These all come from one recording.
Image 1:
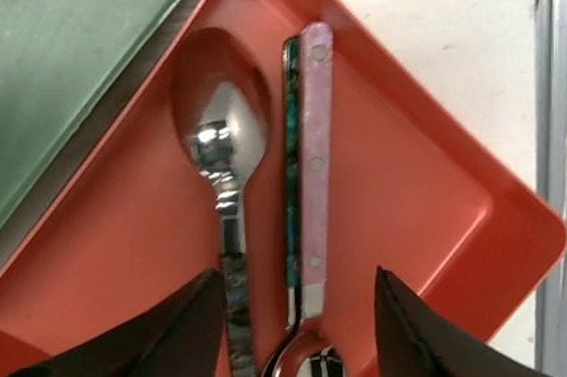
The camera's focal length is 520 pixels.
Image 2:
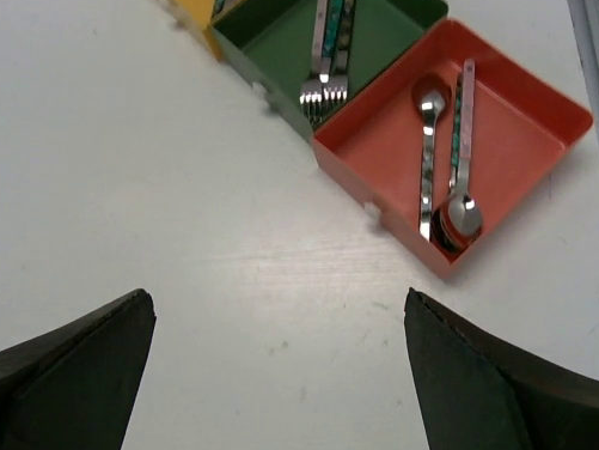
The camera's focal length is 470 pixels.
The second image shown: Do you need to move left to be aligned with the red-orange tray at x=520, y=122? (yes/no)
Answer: No.
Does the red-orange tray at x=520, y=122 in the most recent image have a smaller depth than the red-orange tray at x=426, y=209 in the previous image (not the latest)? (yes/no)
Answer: No.
